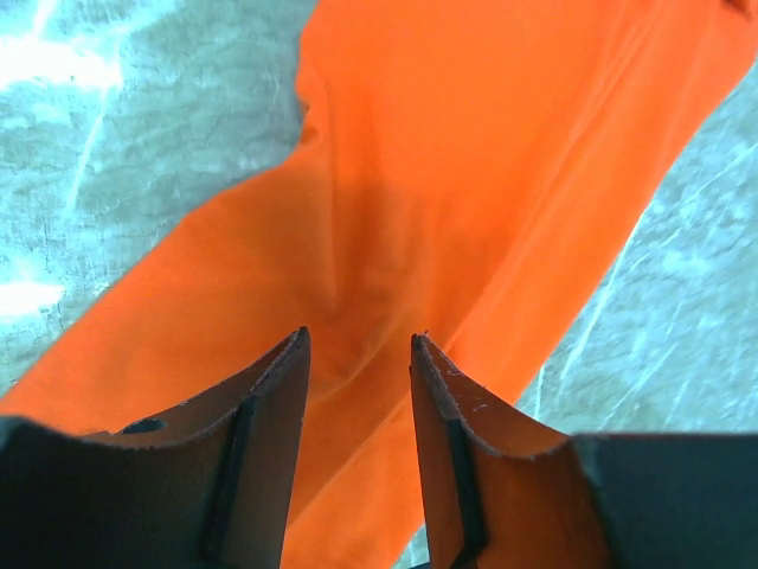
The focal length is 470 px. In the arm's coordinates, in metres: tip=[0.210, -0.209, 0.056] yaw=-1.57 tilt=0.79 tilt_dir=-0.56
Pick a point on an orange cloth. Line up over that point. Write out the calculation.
Orange cloth: pixel (486, 151)
Going straight down, the gripper lands at: (311, 308)
Gap right in the image ≈ 0.082 m
Gap up in the image ≈ 0.063 m
Image right, in the arm's axes = (cos(yaw), sin(yaw)) = (cos(-1.57), sin(-1.57)) = (0.001, -1.000)
Image up, in the arm's axes = (-sin(yaw), cos(yaw)) = (1.000, 0.001)
Move = gap right × image right + gap up × image up = 0.082 × (0.001, -1.000) + 0.063 × (1.000, 0.001) = (0.063, -0.082) m
Goal = tip + move = (0.210, -0.209) + (0.063, -0.082) = (0.273, -0.291) m
Length of the move = √(0.063² + (-0.082)²) = 0.103 m
Already lined up (within 0.02 m)? 0.103 ≥ 0.02, so no
